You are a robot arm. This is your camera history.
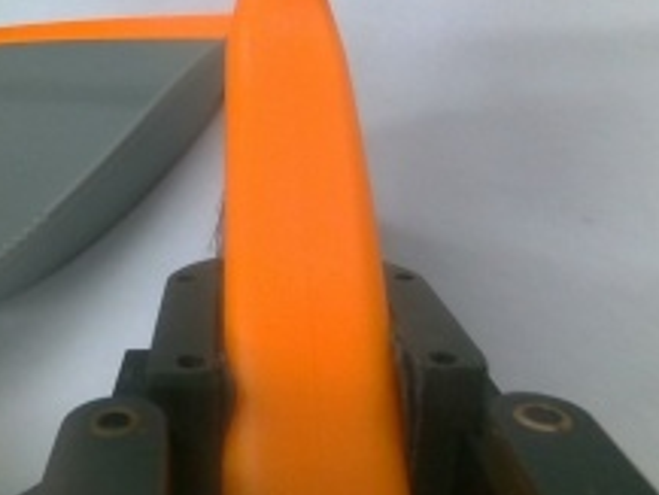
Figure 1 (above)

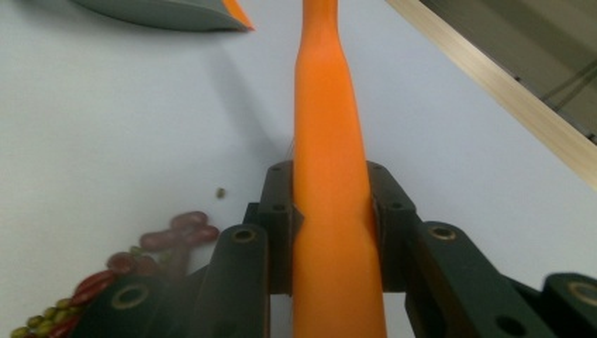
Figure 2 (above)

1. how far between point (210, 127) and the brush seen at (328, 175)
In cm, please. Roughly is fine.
Looks like 11 cm.
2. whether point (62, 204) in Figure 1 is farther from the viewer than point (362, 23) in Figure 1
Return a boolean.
false
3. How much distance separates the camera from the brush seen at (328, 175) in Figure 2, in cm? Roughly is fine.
I'd estimate 8 cm.
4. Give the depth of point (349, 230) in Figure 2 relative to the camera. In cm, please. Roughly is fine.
8 cm from the camera.
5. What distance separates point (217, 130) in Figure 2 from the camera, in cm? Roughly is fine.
Roughly 18 cm.
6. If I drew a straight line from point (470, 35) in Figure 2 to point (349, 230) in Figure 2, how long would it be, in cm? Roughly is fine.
They're about 146 cm apart.
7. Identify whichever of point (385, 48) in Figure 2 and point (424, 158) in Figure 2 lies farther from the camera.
Farther: point (385, 48) in Figure 2
